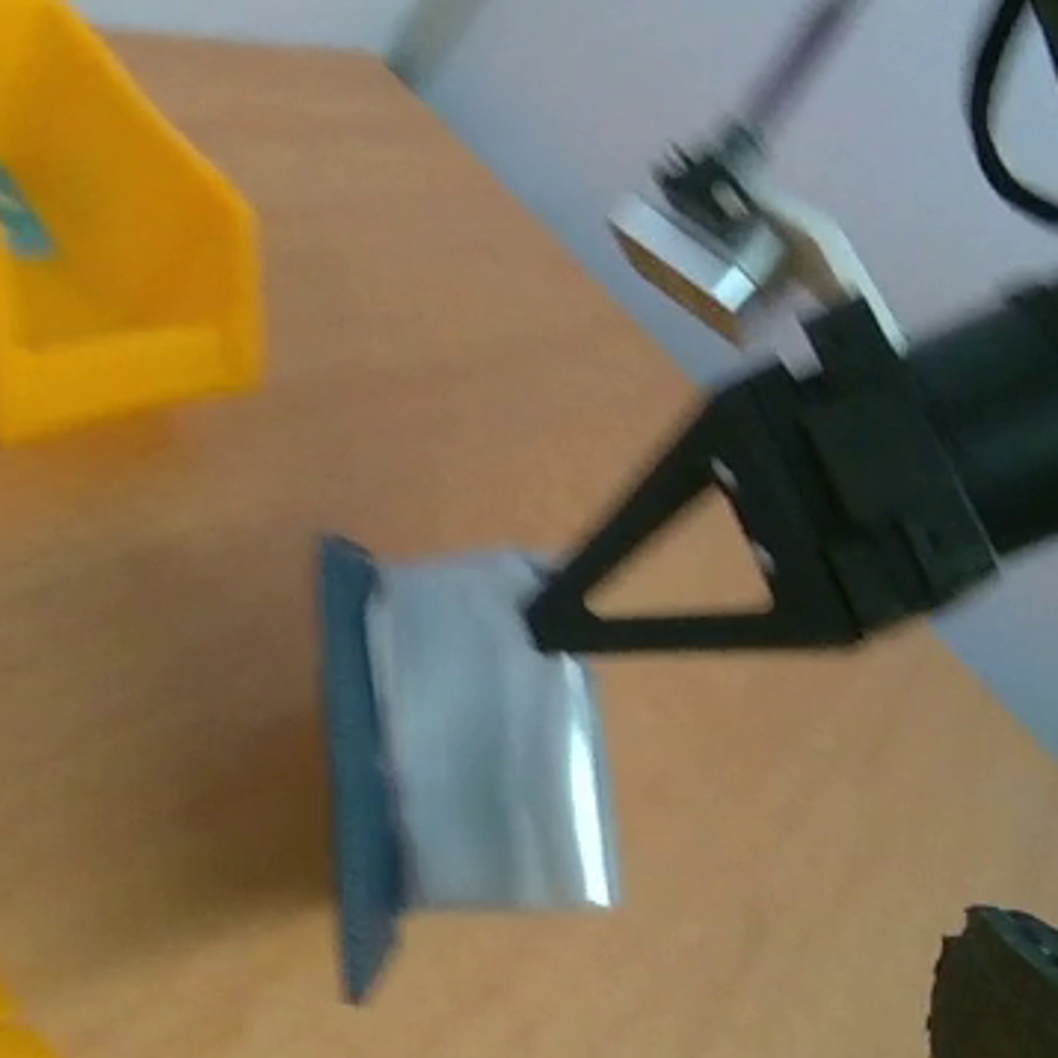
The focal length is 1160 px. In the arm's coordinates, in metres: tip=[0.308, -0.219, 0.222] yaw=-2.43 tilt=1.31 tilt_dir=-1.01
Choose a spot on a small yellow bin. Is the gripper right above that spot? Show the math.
Small yellow bin: at (54, 256)
Spot straight below the gripper: below the picture
Offset right in the picture: about -0.056 m
Offset up in the picture: about 0.390 m
Picture right, in the arm's axes = (cos(yaw), sin(yaw)) = (cos(-2.43), sin(-2.43)) = (-0.757, -0.653)
Picture up, in the arm's axes = (-sin(yaw), cos(yaw)) = (0.653, -0.757)
Move = offset right * picture right + offset up * picture up = -0.056 * (-0.757, -0.653) + 0.390 * (0.653, -0.757) = (0.297, -0.259) m
New position = tip + move = (0.308, -0.219) + (0.297, -0.259) = (0.605, -0.478) m
Distance to move = sqrt(0.297^2 + (-0.259)^2) = 0.394 m
Lined up (within 0.02 m)? 0.394 >= 0.02, so no
